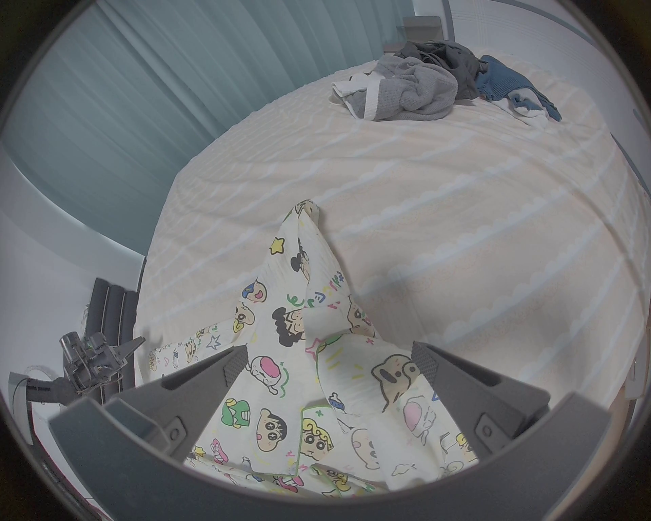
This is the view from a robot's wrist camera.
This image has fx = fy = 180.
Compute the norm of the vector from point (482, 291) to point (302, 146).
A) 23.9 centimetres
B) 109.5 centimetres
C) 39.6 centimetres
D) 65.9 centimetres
C) 39.6 centimetres

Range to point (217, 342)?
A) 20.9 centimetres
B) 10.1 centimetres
A) 20.9 centimetres

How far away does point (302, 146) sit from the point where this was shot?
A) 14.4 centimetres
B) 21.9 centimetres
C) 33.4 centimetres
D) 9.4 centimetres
C) 33.4 centimetres

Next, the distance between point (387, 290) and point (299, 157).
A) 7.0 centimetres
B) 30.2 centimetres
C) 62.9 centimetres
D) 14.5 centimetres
B) 30.2 centimetres

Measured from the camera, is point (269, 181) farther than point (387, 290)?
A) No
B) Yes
B) Yes

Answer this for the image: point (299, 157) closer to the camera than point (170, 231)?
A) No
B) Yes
B) Yes

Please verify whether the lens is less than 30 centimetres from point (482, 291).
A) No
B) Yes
B) Yes

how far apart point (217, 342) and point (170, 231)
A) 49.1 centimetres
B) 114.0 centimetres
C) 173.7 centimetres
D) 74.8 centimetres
A) 49.1 centimetres

